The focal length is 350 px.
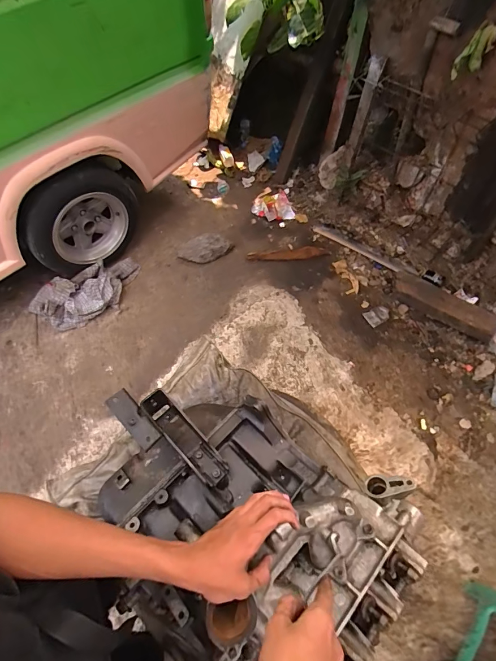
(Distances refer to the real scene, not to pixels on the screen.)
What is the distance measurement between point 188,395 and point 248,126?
6.189ft

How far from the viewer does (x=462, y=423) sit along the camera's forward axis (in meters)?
1.406

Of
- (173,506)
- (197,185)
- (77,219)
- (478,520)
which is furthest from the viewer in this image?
(197,185)

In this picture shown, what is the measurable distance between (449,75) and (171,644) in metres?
1.764

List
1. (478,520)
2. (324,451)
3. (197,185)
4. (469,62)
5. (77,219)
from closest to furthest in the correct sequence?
(324,451) → (469,62) → (478,520) → (77,219) → (197,185)

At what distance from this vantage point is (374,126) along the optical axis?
1.692m

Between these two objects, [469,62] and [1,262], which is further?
[1,262]

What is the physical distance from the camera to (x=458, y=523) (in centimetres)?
127.5

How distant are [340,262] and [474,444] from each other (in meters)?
0.930

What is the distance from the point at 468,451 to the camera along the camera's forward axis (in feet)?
4.466

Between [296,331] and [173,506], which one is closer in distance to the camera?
[173,506]

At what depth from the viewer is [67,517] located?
1.281 ft

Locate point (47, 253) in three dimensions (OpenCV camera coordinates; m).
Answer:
(-0.870, -0.332, 1.449)

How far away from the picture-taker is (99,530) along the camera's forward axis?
0.399 metres

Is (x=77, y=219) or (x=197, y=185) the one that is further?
(x=197, y=185)

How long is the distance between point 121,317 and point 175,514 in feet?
3.763

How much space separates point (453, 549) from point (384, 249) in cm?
122.6

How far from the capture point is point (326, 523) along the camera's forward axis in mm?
507

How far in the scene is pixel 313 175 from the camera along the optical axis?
1.997m

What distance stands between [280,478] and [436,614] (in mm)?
952

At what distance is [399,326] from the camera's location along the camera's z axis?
1.602 metres

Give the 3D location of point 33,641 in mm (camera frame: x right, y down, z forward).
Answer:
(-199, 286, 324)

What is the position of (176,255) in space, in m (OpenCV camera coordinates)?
(-0.369, -0.382, 1.738)
